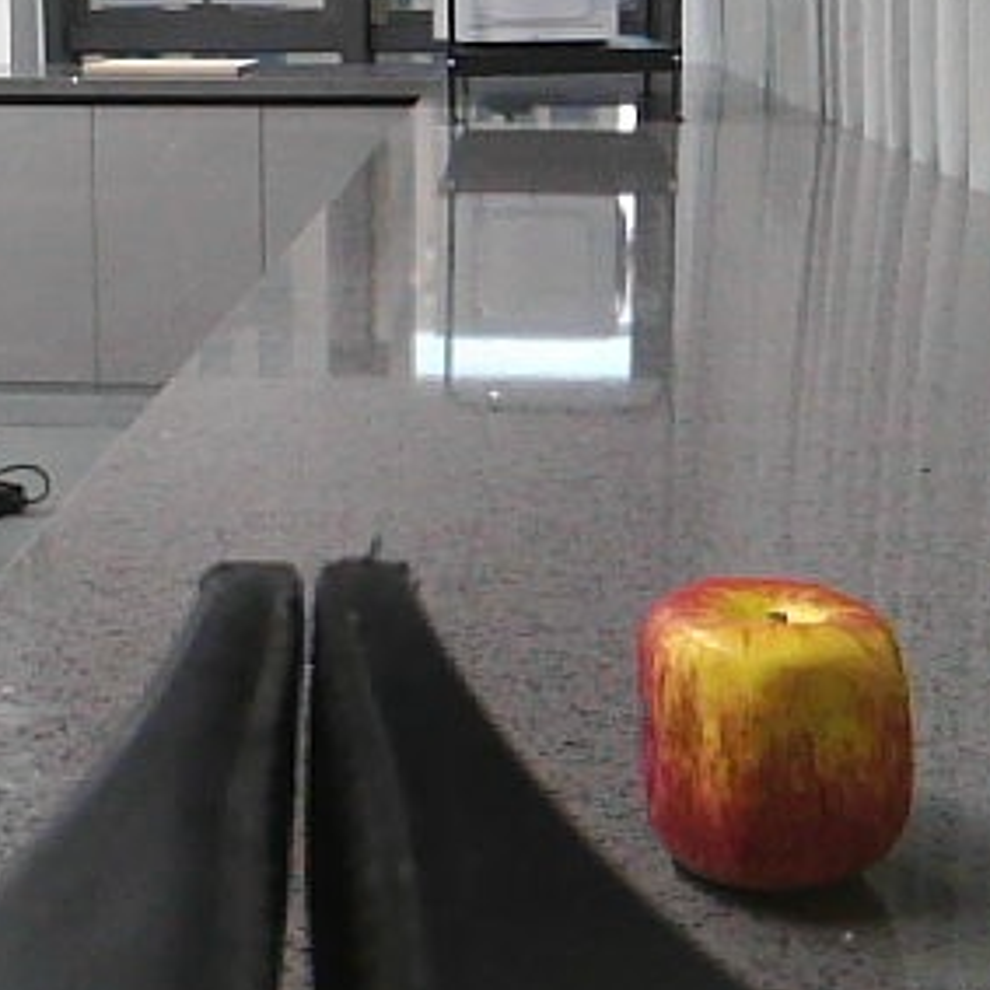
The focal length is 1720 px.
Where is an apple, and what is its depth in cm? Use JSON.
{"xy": [778, 736], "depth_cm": 39.5}
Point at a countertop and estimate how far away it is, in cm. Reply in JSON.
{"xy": [596, 421], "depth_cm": 86.6}
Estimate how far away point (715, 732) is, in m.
0.400
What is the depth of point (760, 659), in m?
0.399
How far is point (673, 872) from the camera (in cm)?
42.1
